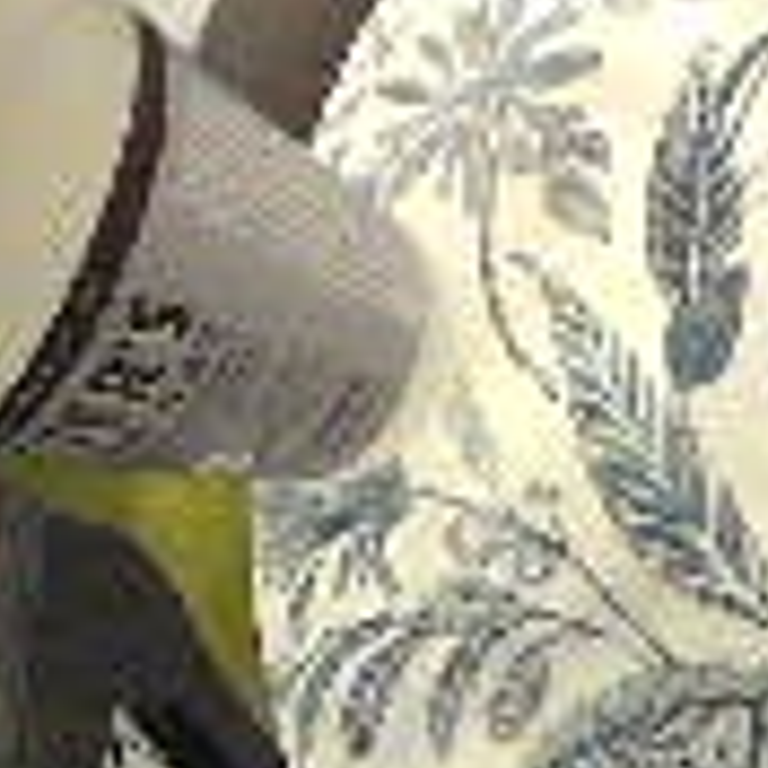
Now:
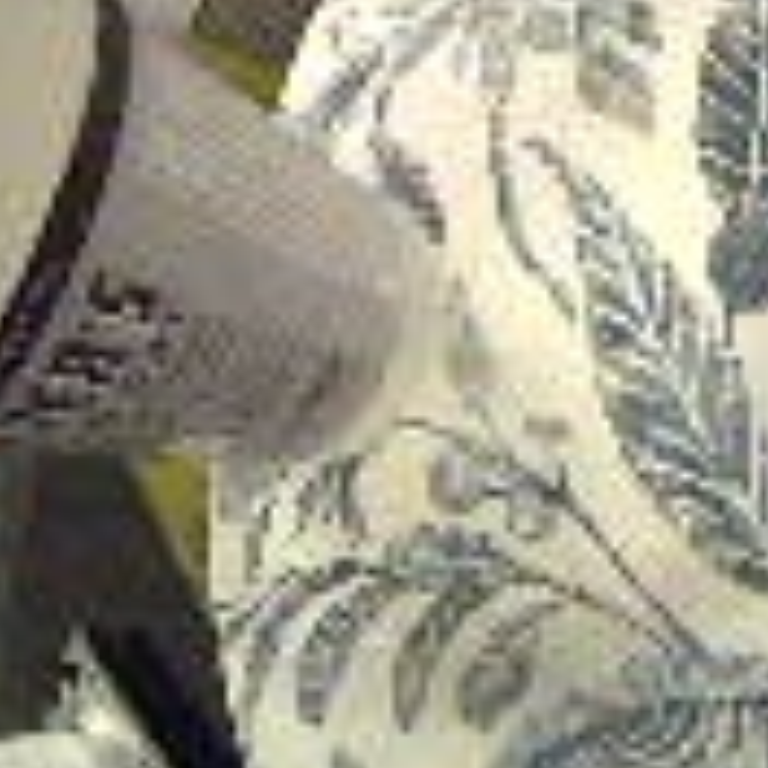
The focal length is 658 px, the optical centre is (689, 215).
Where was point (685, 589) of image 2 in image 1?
[662, 614]
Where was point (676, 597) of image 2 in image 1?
[656, 622]
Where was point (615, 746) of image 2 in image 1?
[616, 750]
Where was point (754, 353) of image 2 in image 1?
[704, 421]
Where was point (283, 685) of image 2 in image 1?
[331, 728]
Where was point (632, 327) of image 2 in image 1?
[606, 405]
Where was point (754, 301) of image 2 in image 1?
[701, 378]
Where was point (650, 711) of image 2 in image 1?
[642, 717]
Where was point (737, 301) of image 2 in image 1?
[687, 379]
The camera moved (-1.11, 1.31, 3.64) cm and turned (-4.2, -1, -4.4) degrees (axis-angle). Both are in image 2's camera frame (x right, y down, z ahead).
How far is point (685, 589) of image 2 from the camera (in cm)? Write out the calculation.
In image 1: (662, 614)
Lens distortion: too large to triangulate
Depth by eye ≈ 13.1 cm
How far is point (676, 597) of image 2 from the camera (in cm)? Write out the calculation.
In image 1: (656, 622)
Lens distortion: too large to triangulate
Depth by eye ≈ 13.0 cm
